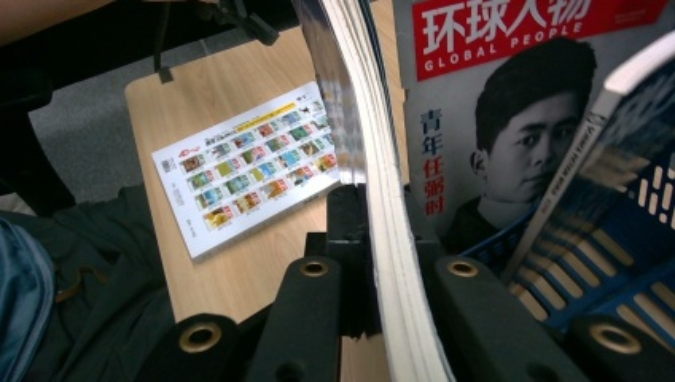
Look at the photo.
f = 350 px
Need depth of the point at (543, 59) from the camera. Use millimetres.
about 254 millimetres

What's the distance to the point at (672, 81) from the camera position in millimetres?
about 168 millimetres

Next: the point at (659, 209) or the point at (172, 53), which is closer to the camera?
the point at (659, 209)

